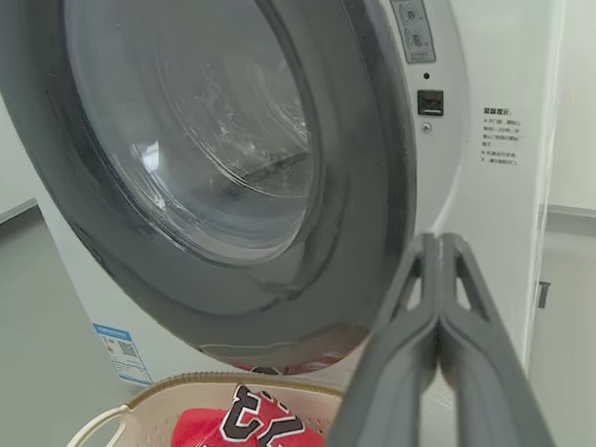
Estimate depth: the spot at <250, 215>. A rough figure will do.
511 mm
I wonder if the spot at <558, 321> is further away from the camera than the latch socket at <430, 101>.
Yep
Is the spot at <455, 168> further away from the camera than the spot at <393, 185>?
Yep
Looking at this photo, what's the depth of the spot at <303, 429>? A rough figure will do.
492 mm
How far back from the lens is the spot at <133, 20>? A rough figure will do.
476 mm
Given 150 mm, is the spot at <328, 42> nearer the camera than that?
Nope
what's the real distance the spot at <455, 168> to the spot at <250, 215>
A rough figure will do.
225 mm
